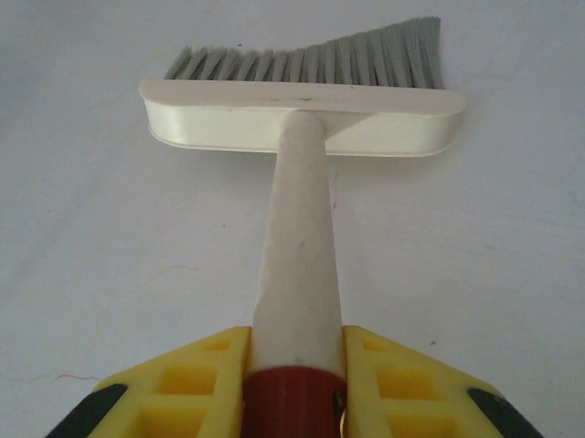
Seen from the camera, which is farther off, point 107,64 or point 567,105? point 107,64
Seen from the camera, which is farther off, point 404,60 or point 186,131? point 404,60
Seen from the camera, which is farther off, point 81,346 or point 49,148? point 49,148
Given 0.4 m, is point 480,61 nearer the camera than that? Return a boolean. true
What is the distance between point 567,105 and point 404,60, measured point to point? Give it in m. 0.084 m
Not the pixel distance, the real one: how far is point 49,148 from point 107,64? Give it in m. 0.080 m
